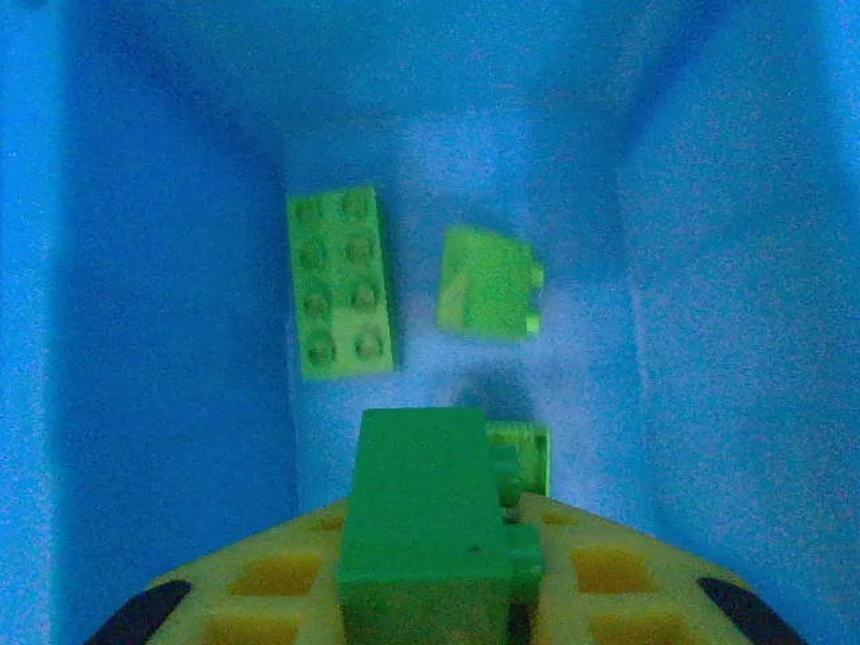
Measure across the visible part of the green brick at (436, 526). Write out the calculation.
True size ≈ 2.4 cm
Edges: (344, 526), (531, 526)
Size in the image = 531 - 344 = 187 px
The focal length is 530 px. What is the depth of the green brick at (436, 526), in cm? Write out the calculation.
Distance from the camera = focal length · true size / size in the image = 530 · 2.4 / 187 = 6.8 cm
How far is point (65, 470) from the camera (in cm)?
9.4
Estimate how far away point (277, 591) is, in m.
0.072
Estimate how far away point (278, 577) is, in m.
0.071
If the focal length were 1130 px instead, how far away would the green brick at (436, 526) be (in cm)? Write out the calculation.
Distance from the camera = focal length · true size / size in the image = 1130 · 2.4 / 187 = 14.5 cm
